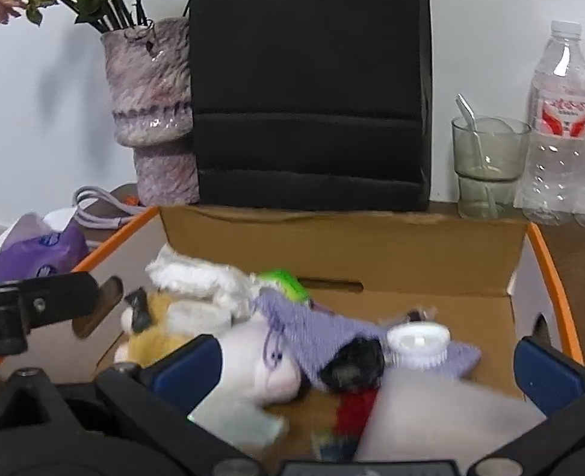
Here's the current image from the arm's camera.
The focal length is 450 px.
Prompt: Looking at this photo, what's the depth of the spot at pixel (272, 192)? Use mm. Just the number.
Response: 478

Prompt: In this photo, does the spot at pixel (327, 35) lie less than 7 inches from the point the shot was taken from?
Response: nope

